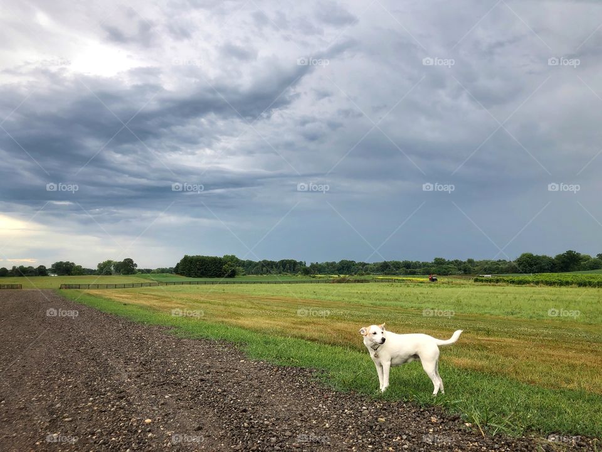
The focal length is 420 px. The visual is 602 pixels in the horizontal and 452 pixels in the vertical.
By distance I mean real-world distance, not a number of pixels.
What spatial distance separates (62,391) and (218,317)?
665 inches

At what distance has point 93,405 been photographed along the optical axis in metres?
9.24

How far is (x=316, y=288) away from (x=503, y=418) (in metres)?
64.5

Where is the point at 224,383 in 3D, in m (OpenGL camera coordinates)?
(-1.96, -4.05, -10.81)

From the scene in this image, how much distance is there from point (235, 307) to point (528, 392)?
27.7 metres

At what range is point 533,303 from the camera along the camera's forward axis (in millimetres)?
39031

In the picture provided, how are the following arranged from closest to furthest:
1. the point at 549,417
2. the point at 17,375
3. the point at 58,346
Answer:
1. the point at 549,417
2. the point at 17,375
3. the point at 58,346

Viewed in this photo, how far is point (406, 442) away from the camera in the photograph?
734 centimetres

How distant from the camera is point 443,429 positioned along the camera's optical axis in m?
7.80

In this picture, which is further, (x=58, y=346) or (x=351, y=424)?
(x=58, y=346)

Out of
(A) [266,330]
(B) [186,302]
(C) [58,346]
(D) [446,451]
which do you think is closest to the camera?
(D) [446,451]

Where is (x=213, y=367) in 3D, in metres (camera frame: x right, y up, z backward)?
(-2.63, -4.24, -12.64)

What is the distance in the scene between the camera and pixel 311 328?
22.0 m

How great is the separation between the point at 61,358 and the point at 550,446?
14.4 m

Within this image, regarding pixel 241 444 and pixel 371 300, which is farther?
pixel 371 300

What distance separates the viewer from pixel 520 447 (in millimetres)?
7066

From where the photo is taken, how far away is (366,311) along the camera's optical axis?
33.2 metres

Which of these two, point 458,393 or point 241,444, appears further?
point 458,393

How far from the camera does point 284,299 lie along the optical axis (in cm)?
4919

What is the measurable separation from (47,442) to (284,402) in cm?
453

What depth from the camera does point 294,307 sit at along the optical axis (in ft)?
120

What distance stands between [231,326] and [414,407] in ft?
48.6

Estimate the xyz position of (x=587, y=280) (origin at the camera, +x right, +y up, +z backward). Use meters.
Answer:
(47.69, -9.02, -70.00)
